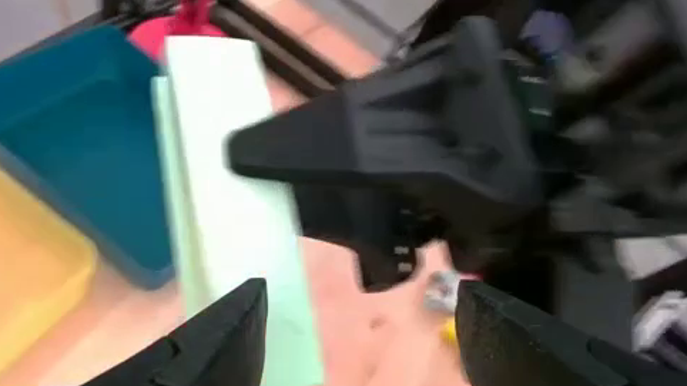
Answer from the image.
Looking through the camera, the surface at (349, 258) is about 534 mm away.
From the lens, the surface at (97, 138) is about 491 mm away.
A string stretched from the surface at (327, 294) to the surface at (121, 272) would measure 209 mm.
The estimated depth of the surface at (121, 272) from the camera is 421 mm.
